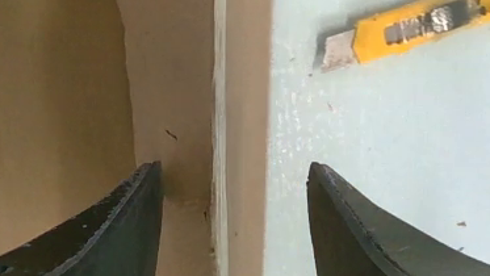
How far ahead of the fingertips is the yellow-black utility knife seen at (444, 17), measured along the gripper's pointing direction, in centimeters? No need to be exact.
13cm.
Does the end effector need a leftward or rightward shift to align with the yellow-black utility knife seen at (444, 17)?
Right.
